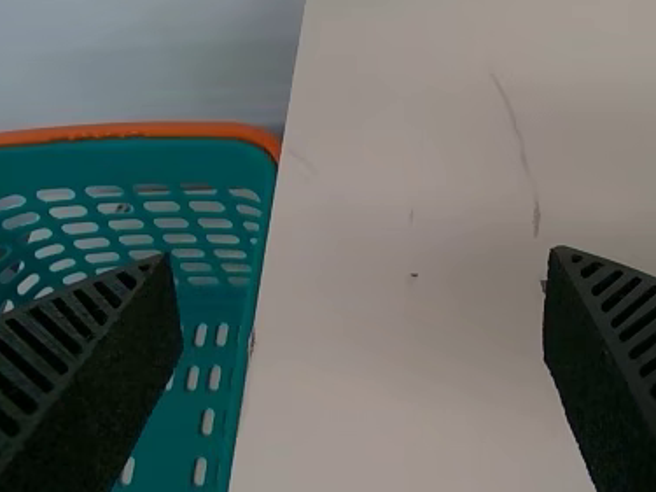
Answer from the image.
1. Does the point at x=467, y=9 appear closer to the camera than the point at x=69, y=119 in this picture? True or false?
true
2. Report the depth value at the point at x=328, y=214.
32.8 cm
3. what is distance of the point at x=34, y=384 to the camera
9.8 cm
4. The point at x=387, y=182 closer than 20 cm to the lens? True or false?
false
5. What's the distance to the point at x=441, y=268 from the camera position?
30.4 cm
6. What depth would a depth sensor at the camera report for the point at x=385, y=293?
30.3 cm
